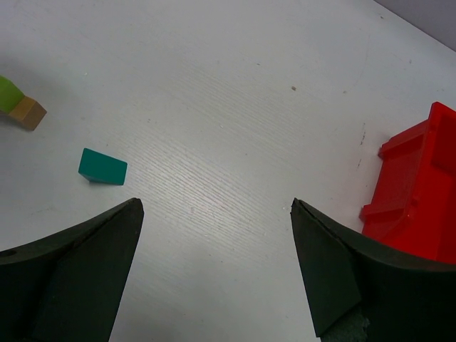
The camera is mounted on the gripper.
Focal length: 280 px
Which way should the camera pan to bring the teal block at [98, 167] to the centre of the view, left or right? left
Turn the image a quarter turn anticlockwise: which of the lime-green block at [11, 95] or the teal block at [98, 167] is then nearer the right-hand edge? the teal block
Suppose the tan base block at [29, 112] is dragged straight away from the teal block at [98, 167]. Which way does it move in the camera's view, left or right? left
